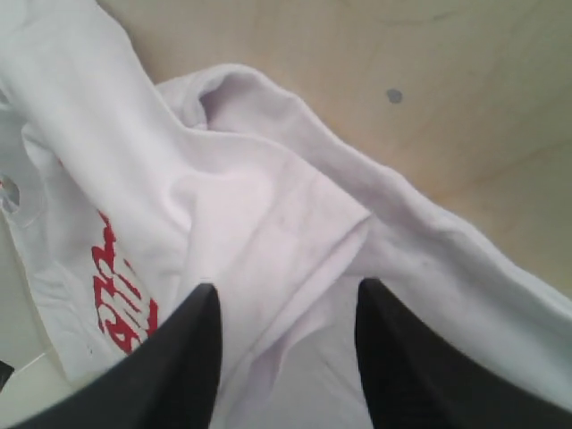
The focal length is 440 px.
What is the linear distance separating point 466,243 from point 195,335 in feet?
0.280

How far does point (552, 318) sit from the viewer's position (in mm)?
128

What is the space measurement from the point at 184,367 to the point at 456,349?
51mm

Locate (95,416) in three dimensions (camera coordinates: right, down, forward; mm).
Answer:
(-27, 32, 63)

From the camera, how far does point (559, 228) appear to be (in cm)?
11.6

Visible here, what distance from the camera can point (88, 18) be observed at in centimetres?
20.7

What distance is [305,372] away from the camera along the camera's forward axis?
23.0 cm

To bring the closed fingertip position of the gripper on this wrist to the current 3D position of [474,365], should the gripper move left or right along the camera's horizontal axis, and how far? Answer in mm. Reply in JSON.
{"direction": "right", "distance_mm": 31}

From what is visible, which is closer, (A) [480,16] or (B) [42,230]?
(A) [480,16]

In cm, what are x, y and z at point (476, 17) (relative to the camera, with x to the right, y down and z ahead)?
(4.6, -4.2, 10.6)

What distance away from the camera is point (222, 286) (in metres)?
0.142

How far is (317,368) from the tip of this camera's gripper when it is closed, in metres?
0.115

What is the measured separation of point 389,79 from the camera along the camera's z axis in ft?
0.420

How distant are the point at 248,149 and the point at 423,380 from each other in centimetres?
10.9

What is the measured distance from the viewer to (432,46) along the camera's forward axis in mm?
116

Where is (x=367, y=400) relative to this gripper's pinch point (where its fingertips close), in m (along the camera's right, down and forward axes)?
(0.019, 0.016, -0.013)

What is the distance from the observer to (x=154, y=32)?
0.189 meters

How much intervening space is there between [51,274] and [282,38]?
0.410 meters

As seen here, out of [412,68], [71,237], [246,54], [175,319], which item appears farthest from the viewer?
[71,237]

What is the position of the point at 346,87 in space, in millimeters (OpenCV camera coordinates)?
(19, -33, 139)

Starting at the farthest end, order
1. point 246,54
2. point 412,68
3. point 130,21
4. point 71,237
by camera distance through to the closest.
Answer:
point 71,237, point 130,21, point 246,54, point 412,68

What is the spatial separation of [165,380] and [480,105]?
97 millimetres

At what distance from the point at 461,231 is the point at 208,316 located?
7.8cm

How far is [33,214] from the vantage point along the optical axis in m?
0.394

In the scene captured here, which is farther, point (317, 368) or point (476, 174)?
point (317, 368)

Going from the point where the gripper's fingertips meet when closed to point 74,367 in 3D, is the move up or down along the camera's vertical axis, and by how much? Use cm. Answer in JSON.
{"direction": "down", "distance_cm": 17.8}

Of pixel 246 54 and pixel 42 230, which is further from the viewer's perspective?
pixel 42 230
